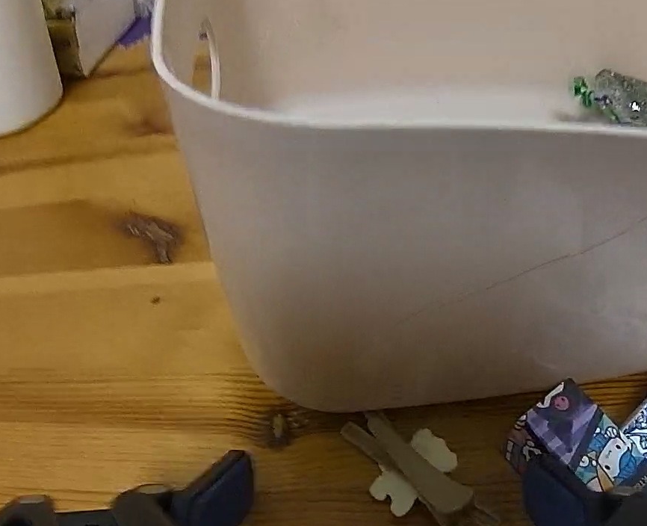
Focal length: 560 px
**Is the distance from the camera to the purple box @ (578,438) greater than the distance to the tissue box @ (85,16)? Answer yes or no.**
No.

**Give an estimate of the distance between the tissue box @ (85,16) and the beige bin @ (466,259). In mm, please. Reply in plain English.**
Straight-line distance, the tissue box @ (85,16) to the beige bin @ (466,259): 331 millimeters.

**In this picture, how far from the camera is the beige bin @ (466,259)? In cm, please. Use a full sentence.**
The beige bin @ (466,259) sits 11.0 centimeters from the camera.

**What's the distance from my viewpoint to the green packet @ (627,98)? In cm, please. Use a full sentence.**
In camera coordinates, the green packet @ (627,98) has a depth of 26.4 centimeters.

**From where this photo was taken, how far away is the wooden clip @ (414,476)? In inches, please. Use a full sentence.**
From where the picture was taken, the wooden clip @ (414,476) is about 6.0 inches away.

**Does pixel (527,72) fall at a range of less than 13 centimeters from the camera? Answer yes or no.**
No.

